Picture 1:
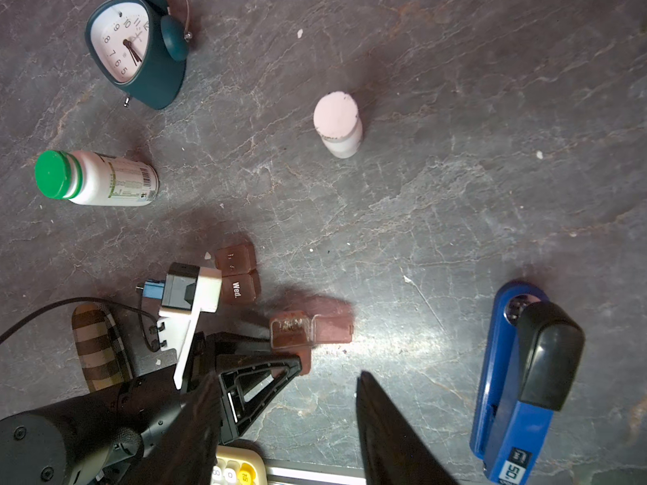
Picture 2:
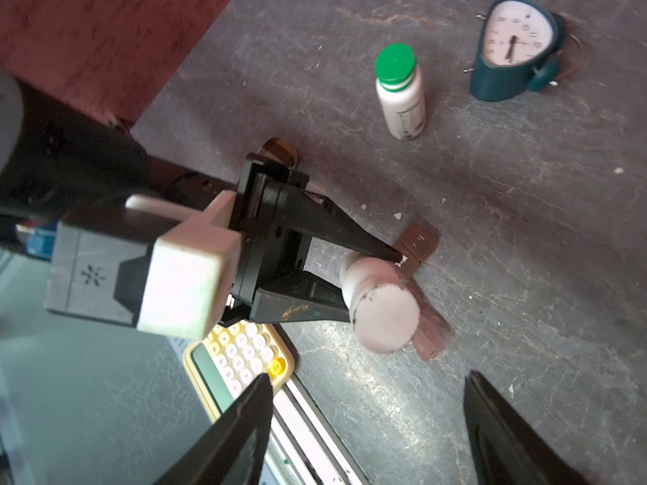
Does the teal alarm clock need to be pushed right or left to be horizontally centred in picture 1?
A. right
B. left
A.
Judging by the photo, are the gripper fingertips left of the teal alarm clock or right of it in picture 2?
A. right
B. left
B.
